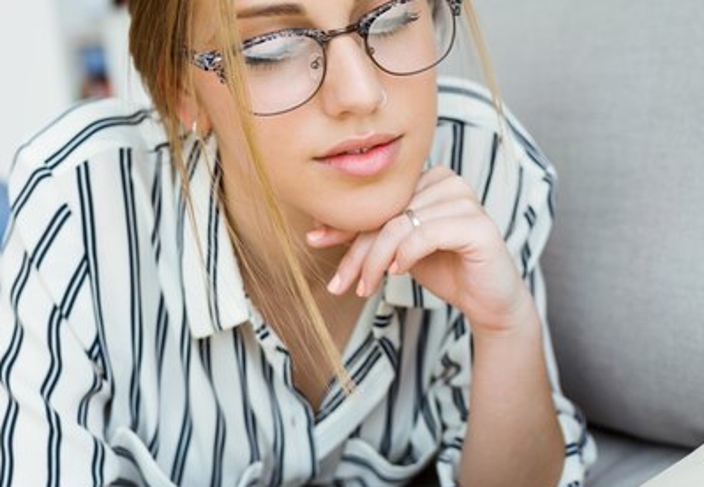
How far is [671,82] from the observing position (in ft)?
3.18

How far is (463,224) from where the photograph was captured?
0.84 m

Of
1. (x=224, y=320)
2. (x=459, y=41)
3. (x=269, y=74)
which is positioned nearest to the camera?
(x=269, y=74)

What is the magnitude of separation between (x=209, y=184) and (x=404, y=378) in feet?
0.93

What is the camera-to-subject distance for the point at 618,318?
1.00 meters

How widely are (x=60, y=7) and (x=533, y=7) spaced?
8.81 feet

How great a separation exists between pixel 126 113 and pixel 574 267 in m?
0.46

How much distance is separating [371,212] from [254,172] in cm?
9

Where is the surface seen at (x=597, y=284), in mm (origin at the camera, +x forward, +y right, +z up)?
(1028, 237, -40)

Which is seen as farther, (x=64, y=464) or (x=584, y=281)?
(x=584, y=281)

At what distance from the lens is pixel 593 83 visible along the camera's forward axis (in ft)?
3.43

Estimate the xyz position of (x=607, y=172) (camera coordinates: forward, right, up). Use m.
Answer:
(1.03, 0.25, 0.07)

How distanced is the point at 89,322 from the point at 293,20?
304 mm

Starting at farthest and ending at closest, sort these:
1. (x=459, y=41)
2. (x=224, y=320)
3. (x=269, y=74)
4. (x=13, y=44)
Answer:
(x=13, y=44), (x=459, y=41), (x=224, y=320), (x=269, y=74)

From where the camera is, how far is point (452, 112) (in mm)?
1065

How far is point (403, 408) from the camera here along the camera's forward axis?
42.2 inches

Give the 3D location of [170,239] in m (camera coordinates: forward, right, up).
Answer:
(0.96, -0.16, 0.00)

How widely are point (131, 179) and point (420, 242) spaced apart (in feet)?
0.87

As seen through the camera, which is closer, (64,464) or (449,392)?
(64,464)

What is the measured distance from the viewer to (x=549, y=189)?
1.02m

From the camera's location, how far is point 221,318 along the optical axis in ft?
3.05

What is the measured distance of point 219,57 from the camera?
0.80 meters

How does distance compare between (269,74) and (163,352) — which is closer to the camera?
(269,74)
